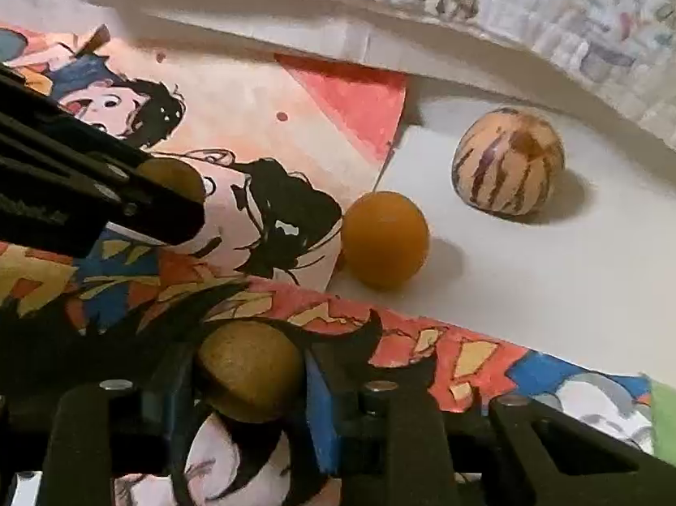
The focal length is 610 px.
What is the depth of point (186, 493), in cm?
15.4
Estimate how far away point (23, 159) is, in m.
0.14
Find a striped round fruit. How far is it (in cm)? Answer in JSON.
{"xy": [510, 160], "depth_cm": 24.1}
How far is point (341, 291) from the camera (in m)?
0.22
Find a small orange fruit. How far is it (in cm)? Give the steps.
Location: (384, 229)
Opposite edges: (385, 191), (385, 289)
Span in the image = 289 - 191 = 98 px
True span ~ 3.6 cm
Depth = focal length * true span / span in the image = 610 * 3.6 / 98 = 22.4 cm
